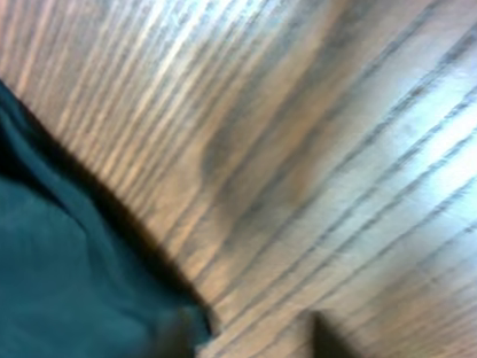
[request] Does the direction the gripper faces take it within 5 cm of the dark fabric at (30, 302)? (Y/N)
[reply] N.
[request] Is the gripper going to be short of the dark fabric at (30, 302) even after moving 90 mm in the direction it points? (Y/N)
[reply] N.
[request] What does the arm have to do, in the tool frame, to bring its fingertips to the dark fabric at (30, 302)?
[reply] Left 9.0 cm, then down 3.4 cm, then forward 4.7 cm.
